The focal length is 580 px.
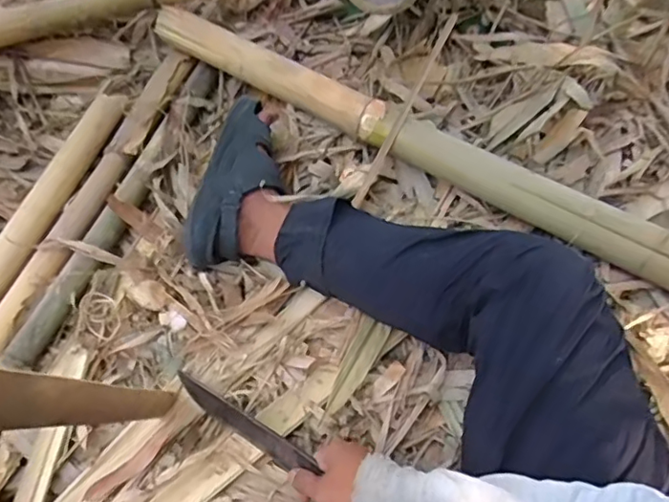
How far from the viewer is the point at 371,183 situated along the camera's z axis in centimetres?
83.1

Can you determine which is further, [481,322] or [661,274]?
[661,274]

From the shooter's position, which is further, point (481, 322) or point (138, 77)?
point (138, 77)

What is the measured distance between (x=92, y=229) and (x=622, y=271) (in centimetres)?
71.9

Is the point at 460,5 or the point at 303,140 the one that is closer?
the point at 303,140

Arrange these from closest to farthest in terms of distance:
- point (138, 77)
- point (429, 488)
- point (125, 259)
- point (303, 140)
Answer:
point (429, 488) → point (125, 259) → point (303, 140) → point (138, 77)

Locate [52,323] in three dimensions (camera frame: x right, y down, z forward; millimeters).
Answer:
(-368, 94, 752)

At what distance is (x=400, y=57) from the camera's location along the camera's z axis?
3.214ft

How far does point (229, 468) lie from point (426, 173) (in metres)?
0.472

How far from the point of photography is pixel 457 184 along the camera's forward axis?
80.3 cm

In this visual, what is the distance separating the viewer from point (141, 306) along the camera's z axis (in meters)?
0.768

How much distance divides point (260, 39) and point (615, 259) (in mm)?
716

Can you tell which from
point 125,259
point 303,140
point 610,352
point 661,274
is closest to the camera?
point 610,352

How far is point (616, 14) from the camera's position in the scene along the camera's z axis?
885 millimetres

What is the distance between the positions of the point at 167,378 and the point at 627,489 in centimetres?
52.5

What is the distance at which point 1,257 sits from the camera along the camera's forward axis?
31.05 inches

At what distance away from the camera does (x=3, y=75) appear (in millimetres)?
959

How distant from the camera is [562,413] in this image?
53.1 cm

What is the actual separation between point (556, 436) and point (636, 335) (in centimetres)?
23.4

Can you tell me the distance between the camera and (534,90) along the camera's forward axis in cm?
84.4

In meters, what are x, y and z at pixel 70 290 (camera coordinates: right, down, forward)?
(-0.349, 0.051, 0.761)

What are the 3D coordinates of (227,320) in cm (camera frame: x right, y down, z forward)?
(-14.1, 9.1, 76.2)

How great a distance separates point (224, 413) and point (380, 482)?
0.238m
